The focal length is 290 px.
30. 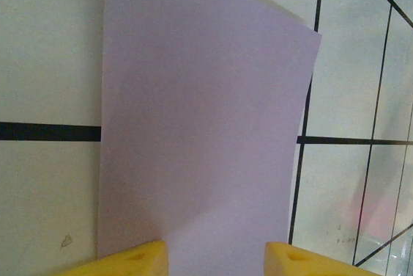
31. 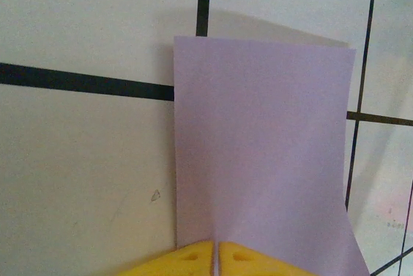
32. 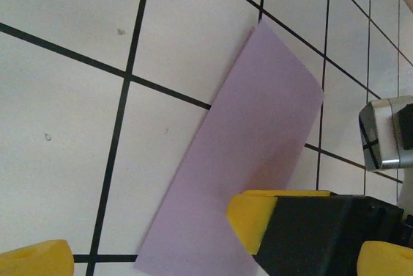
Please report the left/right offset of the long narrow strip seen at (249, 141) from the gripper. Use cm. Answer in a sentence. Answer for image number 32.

It's 2.7 centimetres right.

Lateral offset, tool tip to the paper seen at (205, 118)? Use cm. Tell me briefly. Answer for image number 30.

0.3 centimetres left or so.

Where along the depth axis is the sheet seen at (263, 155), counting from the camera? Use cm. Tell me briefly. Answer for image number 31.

10.3 centimetres or so.

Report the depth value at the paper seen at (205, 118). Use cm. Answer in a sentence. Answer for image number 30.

Its depth is about 10.0 centimetres.

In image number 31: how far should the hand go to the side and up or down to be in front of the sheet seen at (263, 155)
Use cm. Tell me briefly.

Approximately 1.7 centimetres right and 2.4 centimetres up.

